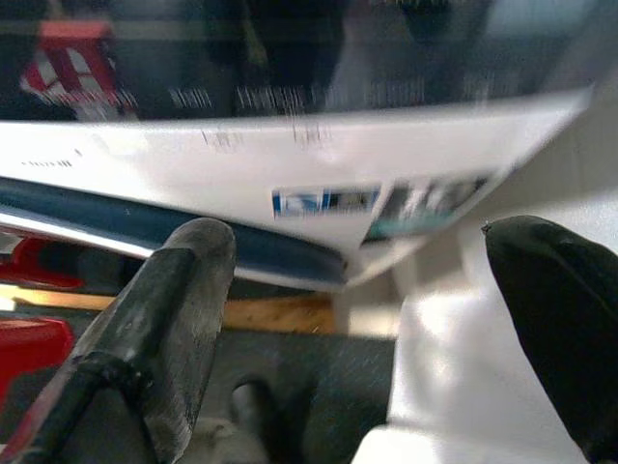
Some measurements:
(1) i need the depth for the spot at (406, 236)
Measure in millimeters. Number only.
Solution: 242
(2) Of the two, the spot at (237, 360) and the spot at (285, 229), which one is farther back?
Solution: spot at (237, 360)
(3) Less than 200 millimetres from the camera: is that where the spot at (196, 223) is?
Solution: yep
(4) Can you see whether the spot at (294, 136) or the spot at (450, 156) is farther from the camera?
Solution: spot at (450, 156)
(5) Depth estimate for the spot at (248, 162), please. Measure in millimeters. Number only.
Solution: 149
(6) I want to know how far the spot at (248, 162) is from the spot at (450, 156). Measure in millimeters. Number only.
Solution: 81
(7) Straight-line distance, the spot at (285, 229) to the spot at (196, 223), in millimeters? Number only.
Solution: 121
